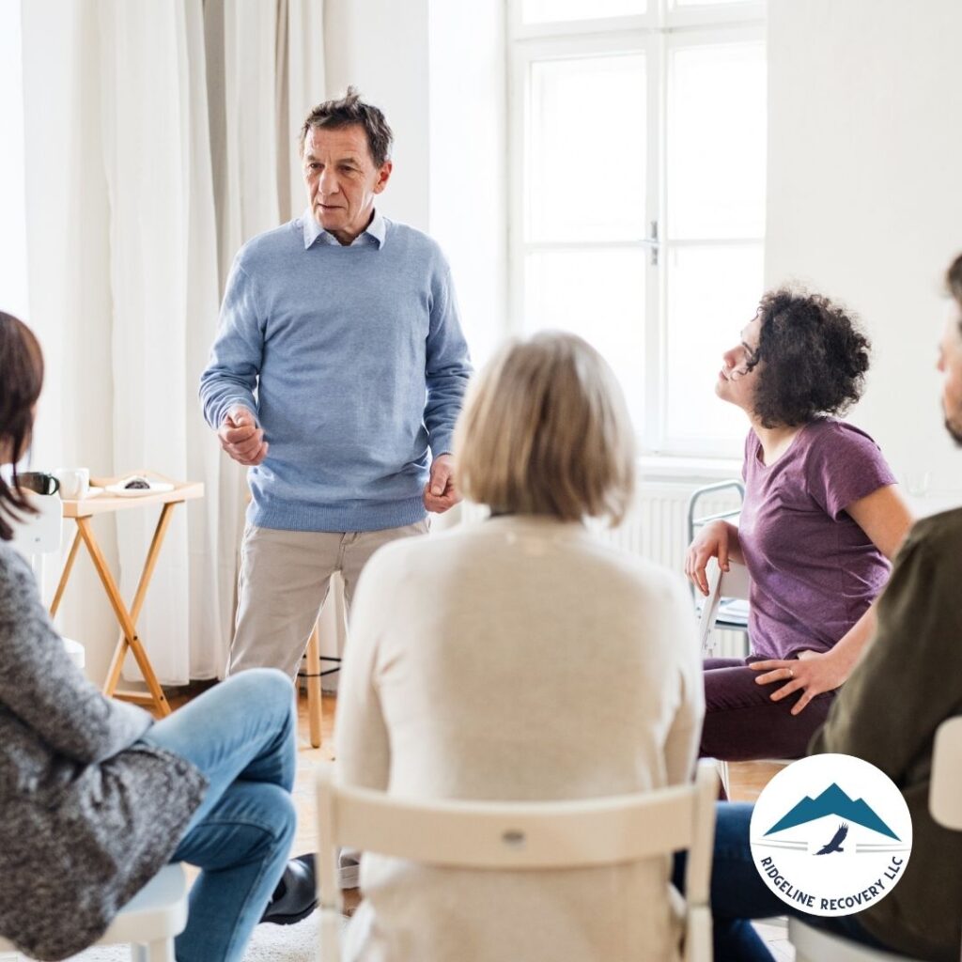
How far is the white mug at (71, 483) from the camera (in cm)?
351.0
